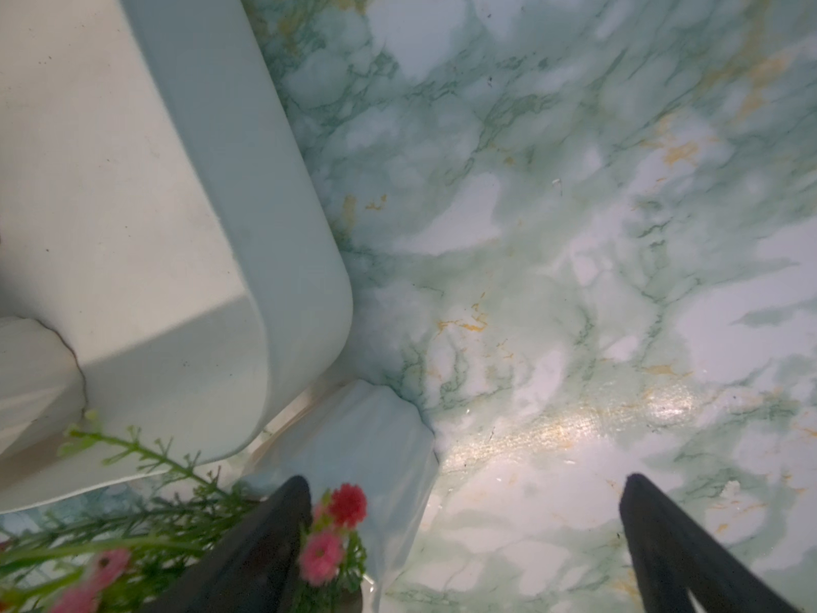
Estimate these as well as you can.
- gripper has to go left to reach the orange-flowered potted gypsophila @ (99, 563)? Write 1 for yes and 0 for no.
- 1
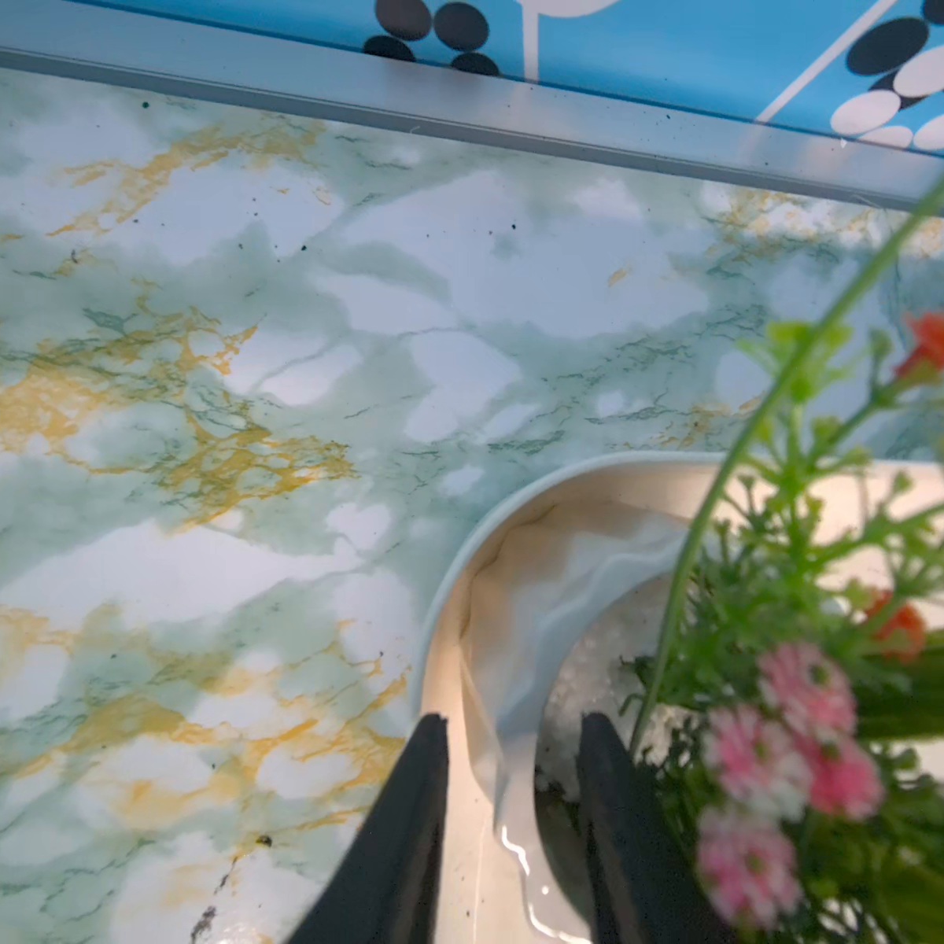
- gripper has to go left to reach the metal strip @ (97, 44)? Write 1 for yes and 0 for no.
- 1
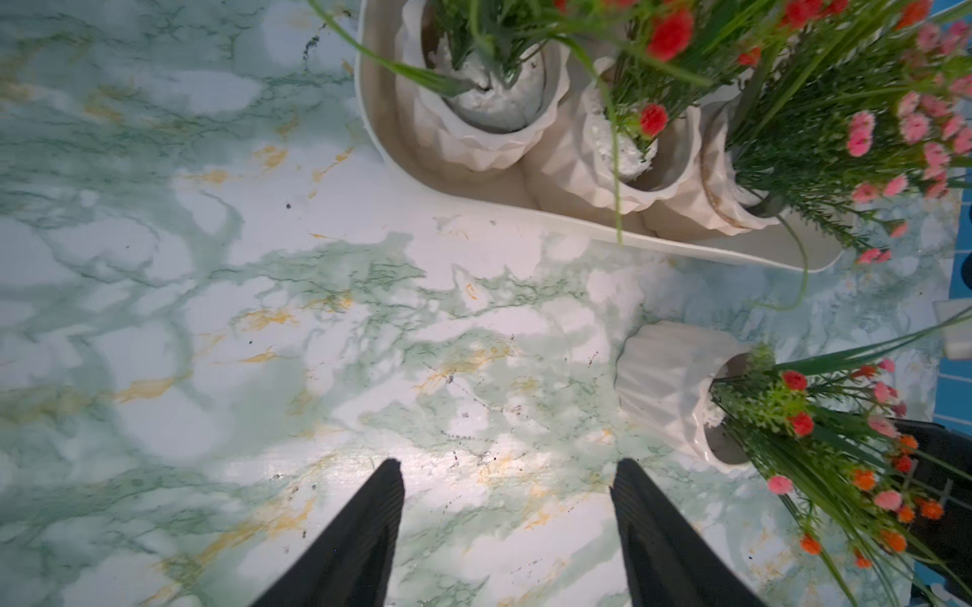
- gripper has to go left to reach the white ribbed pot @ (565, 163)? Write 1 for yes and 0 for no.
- 0
